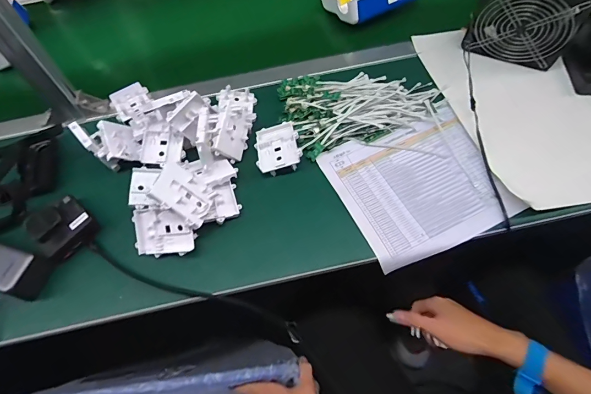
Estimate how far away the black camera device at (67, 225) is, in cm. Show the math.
Edge pixels: (37, 248), (89, 211)
Actual size: about 9.1 cm
Size in pixels = sqrt((89 - 37)^2 + (248 - 211)^2) = 64 px
Focal length: about 360 px
Depth = focal length * actual size / size in pixels = 360 * 9.1 / 64 = 51.2 cm
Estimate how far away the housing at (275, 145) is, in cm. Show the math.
Edge pixels: (274, 126), (274, 176)
Actual size: about 7.9 cm
Size in pixels = 176 - 126 = 50 px
Depth = focal length * actual size / size in pixels = 360 * 7.9 / 50 = 56.9 cm
